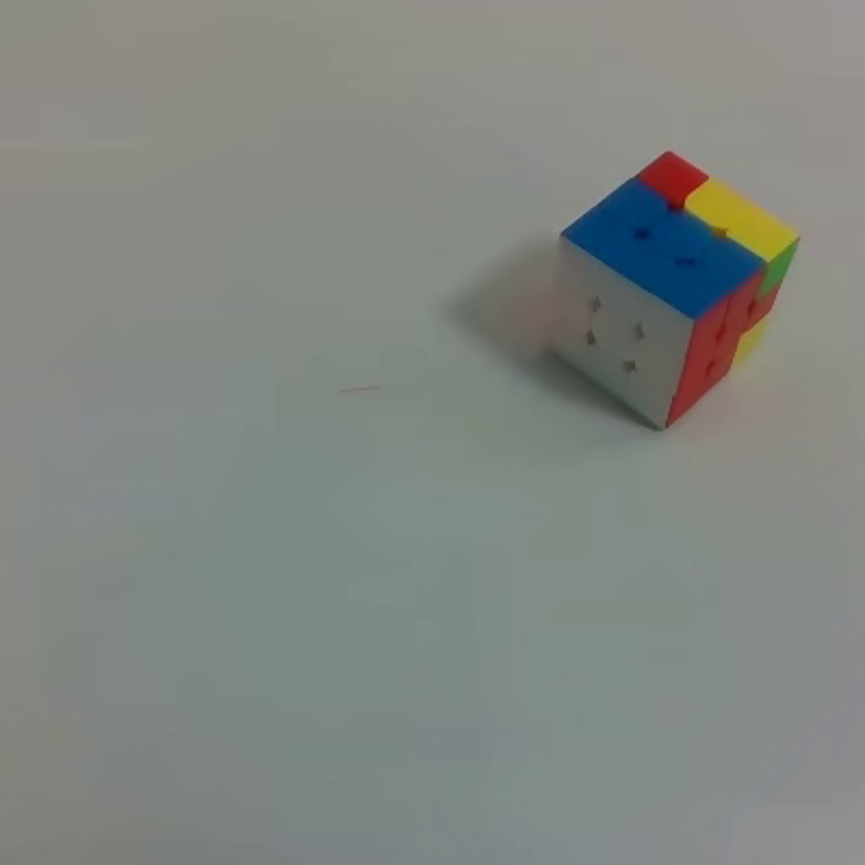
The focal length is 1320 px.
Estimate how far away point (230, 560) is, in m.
0.41
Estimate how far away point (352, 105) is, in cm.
53.1
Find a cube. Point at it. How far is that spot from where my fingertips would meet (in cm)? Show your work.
Where the fingertips would meet: at (461, 830), depth ≈ 12.0 cm
Cube: at (670, 269), depth ≈ 41.3 cm
Forward = object depth - fingertip depth = 41.3 - 12.0 = 29.3 cm
Right of the fingertips ≈ 7.4 cm
Down from the fingertips ≈ -10.7 cm
Total distance = √(forward² + right² + down²) = √(29.3² + 7.4² + (-10.7)²) = 32.1 cm
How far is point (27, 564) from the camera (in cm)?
41.2
